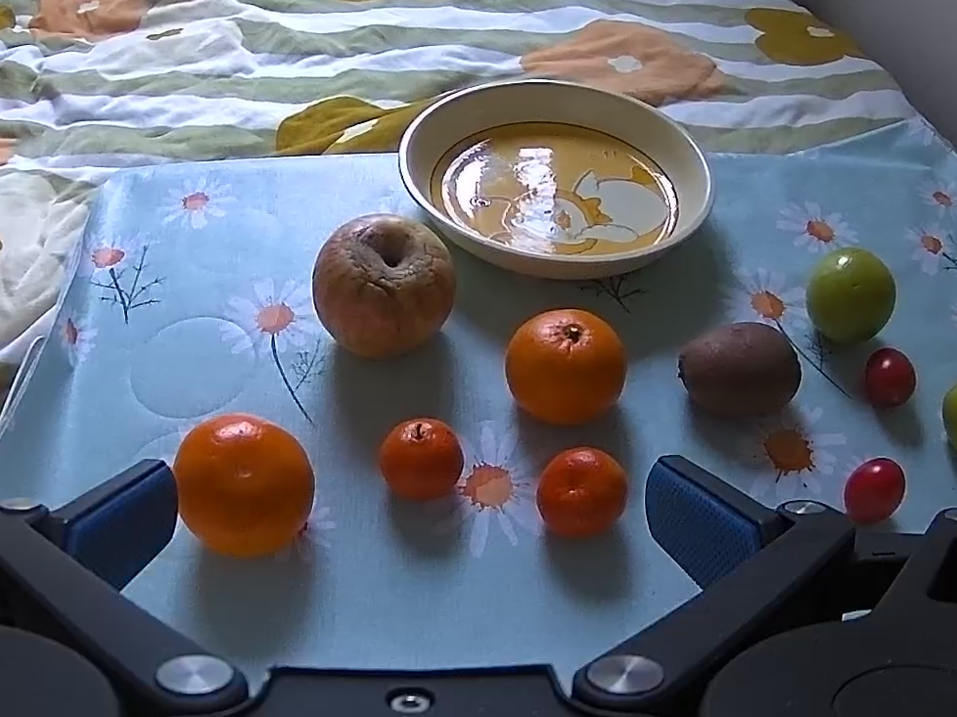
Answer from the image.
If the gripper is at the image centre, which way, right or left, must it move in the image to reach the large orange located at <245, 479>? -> left
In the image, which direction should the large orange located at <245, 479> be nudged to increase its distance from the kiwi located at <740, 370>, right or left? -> left
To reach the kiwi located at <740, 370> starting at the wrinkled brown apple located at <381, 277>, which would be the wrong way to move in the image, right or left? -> left
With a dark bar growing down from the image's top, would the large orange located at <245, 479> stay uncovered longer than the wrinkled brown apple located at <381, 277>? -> yes
